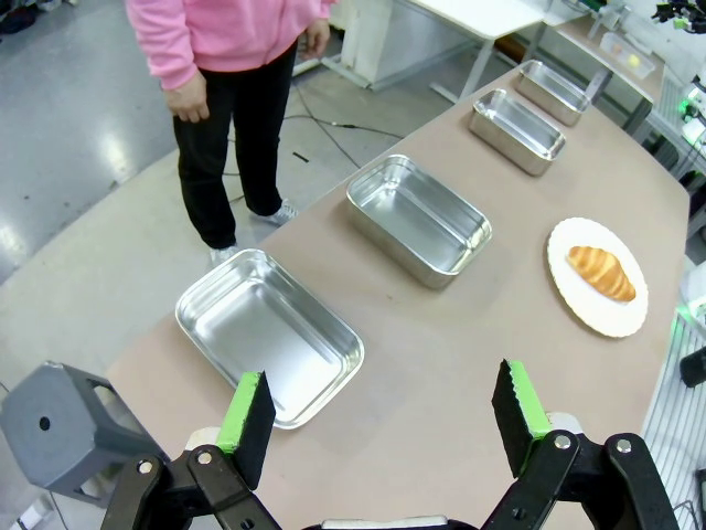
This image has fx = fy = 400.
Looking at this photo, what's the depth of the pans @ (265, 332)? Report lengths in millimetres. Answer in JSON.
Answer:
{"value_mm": 451}
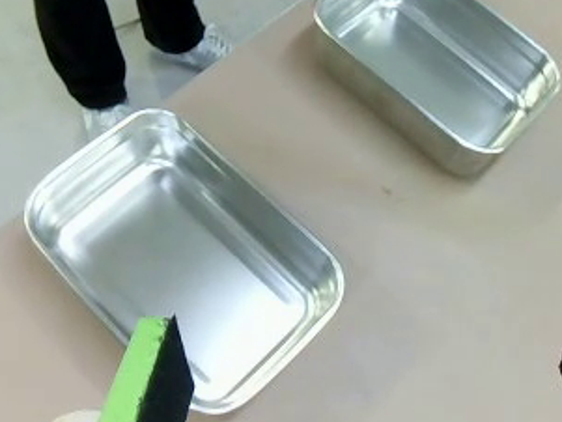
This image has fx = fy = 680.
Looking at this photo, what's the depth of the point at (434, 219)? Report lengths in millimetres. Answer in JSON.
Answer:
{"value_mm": 498}
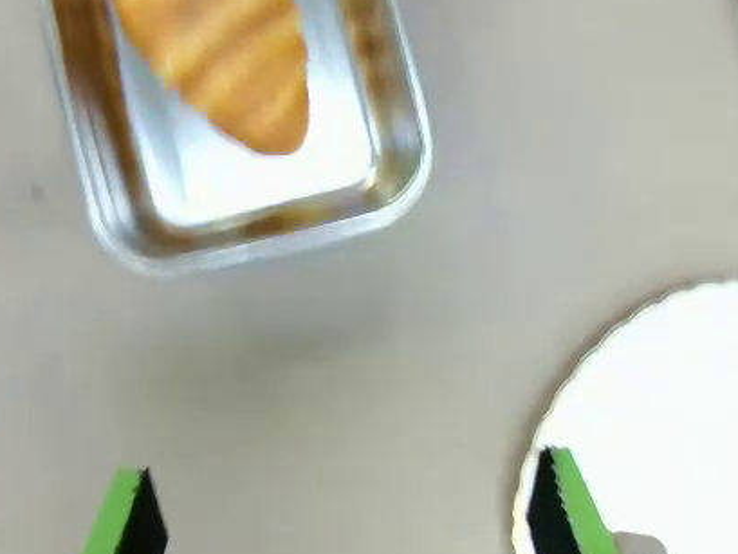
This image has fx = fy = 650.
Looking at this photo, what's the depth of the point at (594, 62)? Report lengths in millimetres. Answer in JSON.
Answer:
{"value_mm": 298}
